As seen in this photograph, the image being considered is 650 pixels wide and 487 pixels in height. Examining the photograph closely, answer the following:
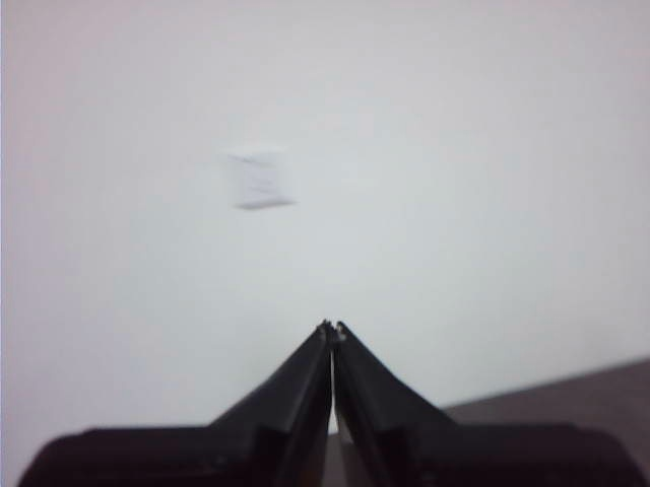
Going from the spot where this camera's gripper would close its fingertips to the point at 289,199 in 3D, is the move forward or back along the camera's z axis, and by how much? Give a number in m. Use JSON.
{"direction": "forward", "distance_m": 0.663}

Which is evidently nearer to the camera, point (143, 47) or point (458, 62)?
point (143, 47)

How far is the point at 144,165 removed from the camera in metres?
0.743

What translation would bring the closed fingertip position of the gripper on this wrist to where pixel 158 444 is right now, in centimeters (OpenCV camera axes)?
(-2.1, -0.6, -6.9)

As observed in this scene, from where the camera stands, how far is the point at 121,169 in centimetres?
73.6

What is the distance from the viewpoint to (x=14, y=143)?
71.3cm

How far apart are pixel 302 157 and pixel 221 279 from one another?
247mm

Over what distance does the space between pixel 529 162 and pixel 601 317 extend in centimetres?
32.1

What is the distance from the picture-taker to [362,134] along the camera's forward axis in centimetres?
81.4

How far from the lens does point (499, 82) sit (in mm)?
858

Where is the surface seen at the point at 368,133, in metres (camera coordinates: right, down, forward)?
(0.063, -0.196, 0.816)

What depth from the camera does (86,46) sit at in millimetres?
741

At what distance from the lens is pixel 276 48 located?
799 millimetres

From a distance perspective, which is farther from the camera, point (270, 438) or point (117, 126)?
point (117, 126)

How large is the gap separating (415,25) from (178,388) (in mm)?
752

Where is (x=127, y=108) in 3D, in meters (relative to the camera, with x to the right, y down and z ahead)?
(-0.329, -0.219, 0.744)

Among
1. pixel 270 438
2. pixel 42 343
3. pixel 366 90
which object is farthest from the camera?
pixel 366 90

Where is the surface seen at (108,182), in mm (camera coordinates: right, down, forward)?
(-354, -98, 732)

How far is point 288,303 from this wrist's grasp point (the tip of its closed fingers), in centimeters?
66.4

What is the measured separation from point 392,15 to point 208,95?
36.2 centimetres

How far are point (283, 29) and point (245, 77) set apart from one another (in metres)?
0.111

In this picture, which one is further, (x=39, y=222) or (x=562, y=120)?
(x=562, y=120)

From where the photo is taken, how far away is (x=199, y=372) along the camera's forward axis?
751mm

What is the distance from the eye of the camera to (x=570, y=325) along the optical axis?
86.2 centimetres

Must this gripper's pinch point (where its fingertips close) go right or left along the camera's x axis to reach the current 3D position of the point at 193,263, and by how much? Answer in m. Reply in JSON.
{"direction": "left", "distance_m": 0.228}

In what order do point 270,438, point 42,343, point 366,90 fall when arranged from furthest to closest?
point 366,90
point 42,343
point 270,438

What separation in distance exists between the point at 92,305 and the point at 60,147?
0.253m
